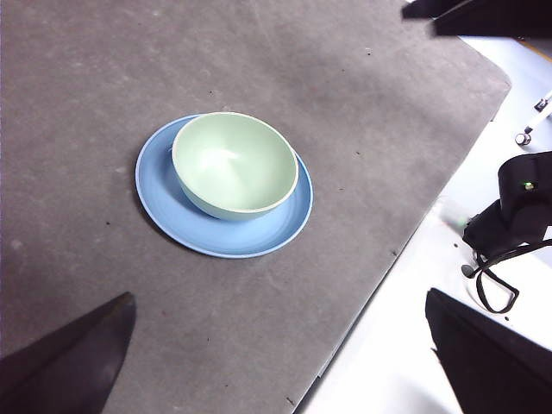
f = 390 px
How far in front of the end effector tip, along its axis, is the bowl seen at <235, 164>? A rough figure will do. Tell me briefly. Approximately 359 mm.
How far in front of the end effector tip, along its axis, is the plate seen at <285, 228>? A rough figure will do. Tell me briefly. Approximately 308 mm.
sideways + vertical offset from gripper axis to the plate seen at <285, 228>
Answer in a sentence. Shift 2 mm to the right and 109 mm down.
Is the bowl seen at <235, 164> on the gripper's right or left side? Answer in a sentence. For the bowl seen at <235, 164>, it's left.
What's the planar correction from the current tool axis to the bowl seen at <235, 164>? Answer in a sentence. The alignment correction needed for the bowl seen at <235, 164> in the end effector's frame is 59 mm to the left and 46 mm down.
